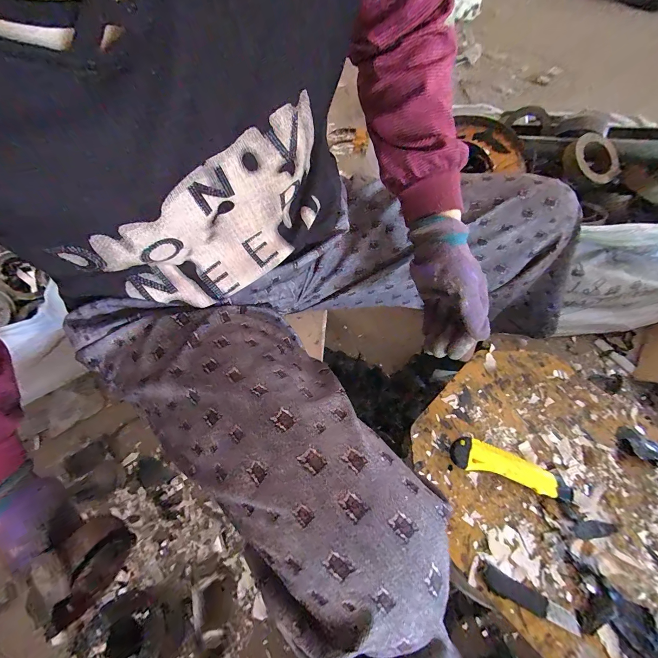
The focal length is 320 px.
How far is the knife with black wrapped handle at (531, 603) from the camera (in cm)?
34.9
